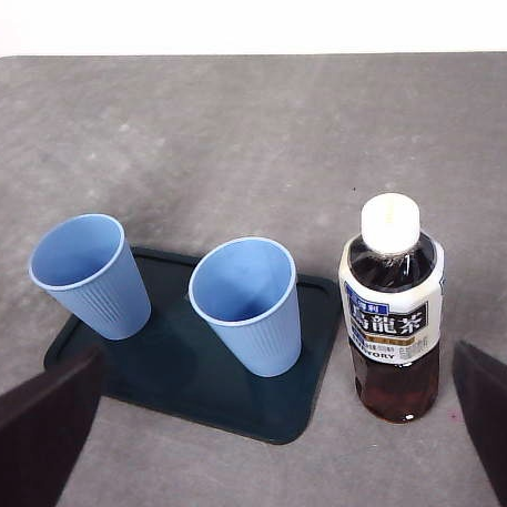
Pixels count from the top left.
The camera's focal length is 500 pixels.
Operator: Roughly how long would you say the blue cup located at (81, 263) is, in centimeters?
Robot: Taking its longest dimension, the blue cup located at (81, 263) measures about 11.6 cm.
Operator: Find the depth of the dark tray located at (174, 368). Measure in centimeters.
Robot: In this image, the depth of the dark tray located at (174, 368) is roughly 45.0 cm.
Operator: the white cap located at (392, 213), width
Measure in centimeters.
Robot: The width of the white cap located at (392, 213) is 2.9 cm.
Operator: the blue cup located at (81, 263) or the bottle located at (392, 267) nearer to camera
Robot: Comparing the blue cup located at (81, 263) with the bottle located at (392, 267), the nearer to the camera is the bottle.
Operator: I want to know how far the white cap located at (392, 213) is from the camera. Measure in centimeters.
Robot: The white cap located at (392, 213) lies at roughly 26.3 cm from the camera.
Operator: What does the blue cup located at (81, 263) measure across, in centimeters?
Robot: The blue cup located at (81, 263) measures 7.5 cm across.
